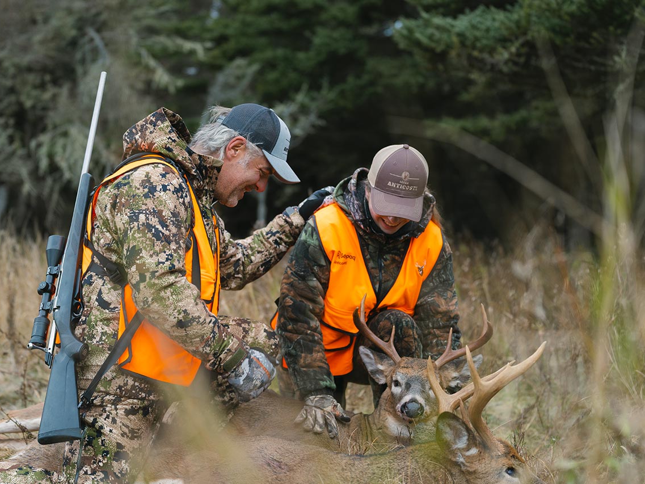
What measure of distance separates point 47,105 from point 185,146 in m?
13.6

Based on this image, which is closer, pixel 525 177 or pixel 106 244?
pixel 525 177

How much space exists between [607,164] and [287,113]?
43.7 feet

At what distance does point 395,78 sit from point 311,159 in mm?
3524

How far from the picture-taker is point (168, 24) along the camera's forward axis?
56.3ft

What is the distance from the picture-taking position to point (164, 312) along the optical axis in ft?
10.7

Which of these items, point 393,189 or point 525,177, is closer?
point 525,177

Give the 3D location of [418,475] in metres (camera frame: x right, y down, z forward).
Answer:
(0.44, 1.07, 3.43)

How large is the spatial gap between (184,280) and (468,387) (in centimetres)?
148

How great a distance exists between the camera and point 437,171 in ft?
49.4

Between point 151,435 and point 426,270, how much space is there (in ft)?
6.53

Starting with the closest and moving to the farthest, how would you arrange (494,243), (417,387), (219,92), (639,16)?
(417,387) → (639,16) → (494,243) → (219,92)

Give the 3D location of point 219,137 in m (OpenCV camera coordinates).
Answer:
(-0.51, -0.52, 3.74)

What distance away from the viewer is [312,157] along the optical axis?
16.9 meters

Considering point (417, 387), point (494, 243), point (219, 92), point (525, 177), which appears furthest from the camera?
point (219, 92)

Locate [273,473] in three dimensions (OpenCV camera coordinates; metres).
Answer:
(-0.23, 1.08, 3.50)

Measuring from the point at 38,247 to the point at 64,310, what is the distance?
18.2 ft

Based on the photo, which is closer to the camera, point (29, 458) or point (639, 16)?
point (29, 458)

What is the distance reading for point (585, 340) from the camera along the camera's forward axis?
10.1ft

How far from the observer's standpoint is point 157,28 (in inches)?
691

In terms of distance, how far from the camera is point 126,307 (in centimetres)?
340

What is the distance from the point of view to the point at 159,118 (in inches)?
142

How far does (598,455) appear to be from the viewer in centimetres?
266
